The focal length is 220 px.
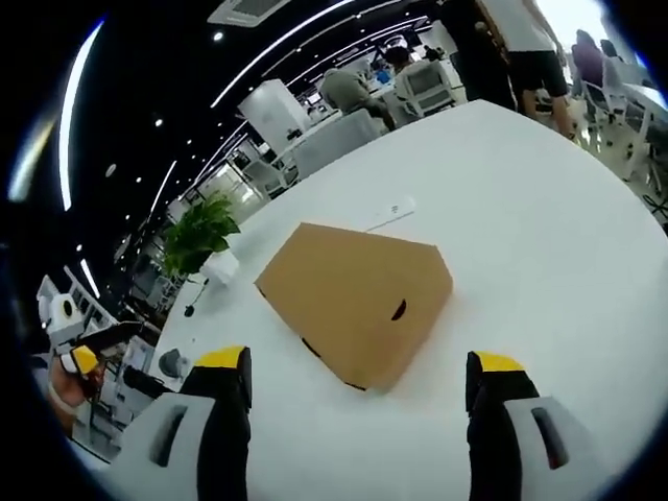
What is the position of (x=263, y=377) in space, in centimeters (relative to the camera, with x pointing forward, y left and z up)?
(33.6, 15.3, -22.5)

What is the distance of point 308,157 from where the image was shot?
1.02m

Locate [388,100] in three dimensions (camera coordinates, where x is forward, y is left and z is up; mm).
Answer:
(2332, -544, 2019)

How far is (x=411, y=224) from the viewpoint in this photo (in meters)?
0.39

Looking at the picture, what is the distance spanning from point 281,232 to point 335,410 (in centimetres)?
59.9

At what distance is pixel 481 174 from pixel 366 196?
0.947 ft

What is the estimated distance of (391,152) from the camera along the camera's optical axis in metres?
0.66

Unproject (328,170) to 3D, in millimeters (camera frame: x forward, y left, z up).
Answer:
(904, 83, 365)

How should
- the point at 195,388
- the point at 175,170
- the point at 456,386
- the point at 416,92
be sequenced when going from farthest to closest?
the point at 175,170 > the point at 416,92 > the point at 456,386 > the point at 195,388

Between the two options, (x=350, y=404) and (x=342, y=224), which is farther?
(x=342, y=224)

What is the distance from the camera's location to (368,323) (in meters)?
0.19

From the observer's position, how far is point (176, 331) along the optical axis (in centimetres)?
81.3

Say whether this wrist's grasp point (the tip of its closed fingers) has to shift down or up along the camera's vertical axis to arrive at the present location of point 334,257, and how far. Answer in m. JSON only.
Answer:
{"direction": "up", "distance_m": 0.052}

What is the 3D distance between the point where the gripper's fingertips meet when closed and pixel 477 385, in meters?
0.07

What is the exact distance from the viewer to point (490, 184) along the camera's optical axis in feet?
1.09

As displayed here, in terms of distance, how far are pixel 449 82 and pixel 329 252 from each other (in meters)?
2.53

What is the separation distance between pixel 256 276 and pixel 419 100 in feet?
7.58

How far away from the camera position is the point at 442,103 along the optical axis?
6.018ft

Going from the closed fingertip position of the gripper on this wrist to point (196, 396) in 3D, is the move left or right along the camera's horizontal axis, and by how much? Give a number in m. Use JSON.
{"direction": "left", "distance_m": 0.067}

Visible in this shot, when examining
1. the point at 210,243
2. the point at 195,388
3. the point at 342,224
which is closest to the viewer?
the point at 195,388

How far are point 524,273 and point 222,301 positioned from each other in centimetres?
79.9

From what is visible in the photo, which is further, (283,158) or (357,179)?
(283,158)

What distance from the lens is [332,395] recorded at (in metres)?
0.25

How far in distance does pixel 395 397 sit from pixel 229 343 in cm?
44.6

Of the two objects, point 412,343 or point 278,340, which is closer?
point 412,343

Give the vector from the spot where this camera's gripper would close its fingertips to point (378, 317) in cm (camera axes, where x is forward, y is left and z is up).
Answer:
(6.3, -1.7, -0.2)

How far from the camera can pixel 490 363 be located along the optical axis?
0.264 feet
